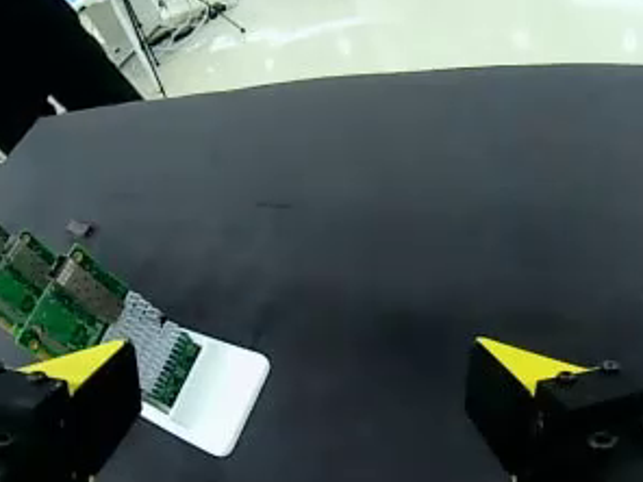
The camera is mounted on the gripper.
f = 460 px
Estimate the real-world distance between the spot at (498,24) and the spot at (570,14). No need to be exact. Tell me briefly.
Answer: My estimate is 0.3 m.
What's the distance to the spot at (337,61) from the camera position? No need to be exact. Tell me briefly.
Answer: Roughly 2.0 m.
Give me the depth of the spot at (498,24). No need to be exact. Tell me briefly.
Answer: About 1.7 m from the camera.
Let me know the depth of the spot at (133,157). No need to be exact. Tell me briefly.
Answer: It's roughly 0.6 m from the lens.
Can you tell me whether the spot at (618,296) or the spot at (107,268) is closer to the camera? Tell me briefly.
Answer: The nearer one is the spot at (618,296).
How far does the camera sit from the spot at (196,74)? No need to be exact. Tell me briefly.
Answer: Estimated at 2.6 m.
